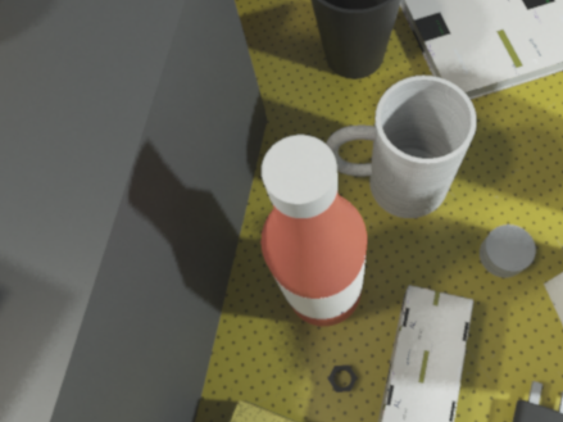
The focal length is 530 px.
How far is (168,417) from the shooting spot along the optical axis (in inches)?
13.45

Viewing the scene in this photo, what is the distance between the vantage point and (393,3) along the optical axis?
0.397 m

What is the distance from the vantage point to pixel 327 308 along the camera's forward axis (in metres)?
0.340

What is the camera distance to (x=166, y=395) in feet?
1.087

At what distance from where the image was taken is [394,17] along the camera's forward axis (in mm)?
425

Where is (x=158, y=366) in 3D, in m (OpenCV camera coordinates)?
(-0.072, 0.091, 0.311)

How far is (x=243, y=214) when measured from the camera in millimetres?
451

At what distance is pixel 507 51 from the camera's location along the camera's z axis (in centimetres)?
46.4

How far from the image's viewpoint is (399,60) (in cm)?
49.3

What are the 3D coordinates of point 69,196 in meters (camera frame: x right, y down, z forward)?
(-0.094, -0.006, 0.242)

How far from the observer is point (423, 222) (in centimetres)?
43.5

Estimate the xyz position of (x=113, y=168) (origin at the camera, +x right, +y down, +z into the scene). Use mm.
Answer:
(-76, -19, 245)
